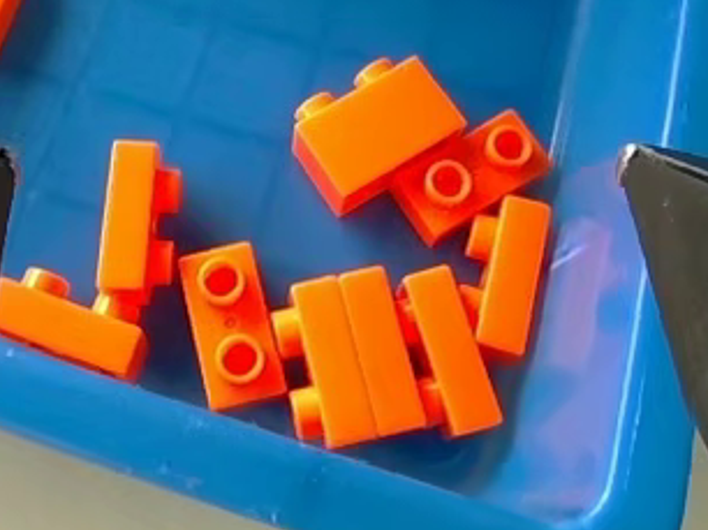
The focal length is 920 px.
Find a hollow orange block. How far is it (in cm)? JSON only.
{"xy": [352, 140], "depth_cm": 17.4}
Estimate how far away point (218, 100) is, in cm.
19.3
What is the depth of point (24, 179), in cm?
18.6
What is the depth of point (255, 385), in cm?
16.0
